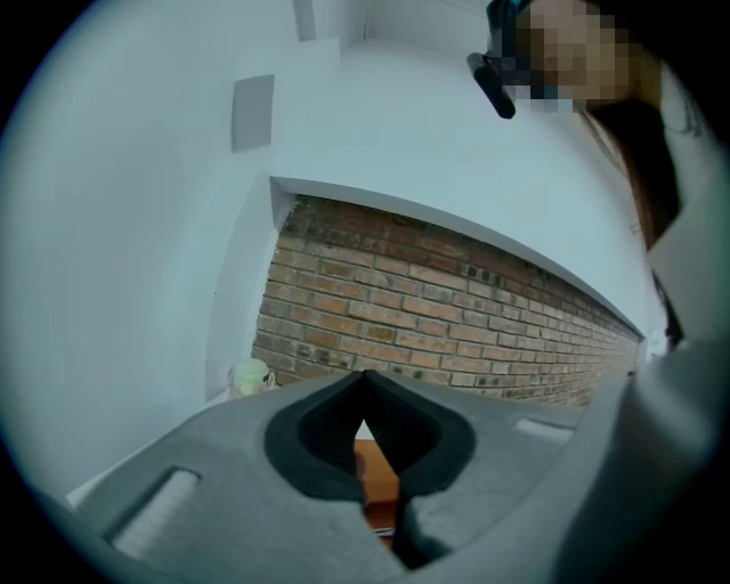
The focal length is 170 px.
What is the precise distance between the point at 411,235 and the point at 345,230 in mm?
239

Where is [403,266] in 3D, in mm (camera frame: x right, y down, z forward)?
(132, -82, 587)

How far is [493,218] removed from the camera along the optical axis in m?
0.47

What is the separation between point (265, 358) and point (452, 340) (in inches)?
26.37

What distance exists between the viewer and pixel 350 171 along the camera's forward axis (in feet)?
1.45

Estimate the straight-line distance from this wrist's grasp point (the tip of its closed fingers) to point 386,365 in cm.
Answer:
49.2

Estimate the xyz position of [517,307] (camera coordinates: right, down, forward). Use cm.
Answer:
(66.4, 7.7, 60.8)

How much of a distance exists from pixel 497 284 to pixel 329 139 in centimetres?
82.5

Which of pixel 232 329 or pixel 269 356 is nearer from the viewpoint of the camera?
pixel 232 329

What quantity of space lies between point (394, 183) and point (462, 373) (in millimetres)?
701

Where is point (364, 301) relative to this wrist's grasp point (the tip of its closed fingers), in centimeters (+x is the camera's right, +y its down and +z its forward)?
(-1.1, -1.4, 45.9)

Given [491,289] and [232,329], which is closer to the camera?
[232,329]

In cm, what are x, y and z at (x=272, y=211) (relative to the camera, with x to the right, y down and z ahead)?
(-31.2, -26.2, 50.5)

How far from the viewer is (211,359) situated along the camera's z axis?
0.35 metres

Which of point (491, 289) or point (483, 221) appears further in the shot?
point (491, 289)

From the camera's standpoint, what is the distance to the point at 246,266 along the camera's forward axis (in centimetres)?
45.4

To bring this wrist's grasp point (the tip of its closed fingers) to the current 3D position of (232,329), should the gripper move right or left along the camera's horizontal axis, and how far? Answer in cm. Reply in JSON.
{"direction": "left", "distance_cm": 40.1}

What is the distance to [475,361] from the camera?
57.3cm

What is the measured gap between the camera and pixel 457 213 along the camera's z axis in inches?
18.02

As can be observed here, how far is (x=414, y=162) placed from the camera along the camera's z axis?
1.511ft

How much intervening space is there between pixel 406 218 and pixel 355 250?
229 millimetres

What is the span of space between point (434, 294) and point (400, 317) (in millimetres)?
146

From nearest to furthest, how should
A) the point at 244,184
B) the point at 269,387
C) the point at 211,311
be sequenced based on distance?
the point at 269,387
the point at 211,311
the point at 244,184

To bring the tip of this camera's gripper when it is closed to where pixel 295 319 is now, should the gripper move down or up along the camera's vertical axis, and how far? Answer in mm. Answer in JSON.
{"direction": "down", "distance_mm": 47}

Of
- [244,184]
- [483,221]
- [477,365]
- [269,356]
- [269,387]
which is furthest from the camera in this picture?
[477,365]

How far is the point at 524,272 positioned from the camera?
2.050 ft

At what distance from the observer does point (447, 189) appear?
462 mm
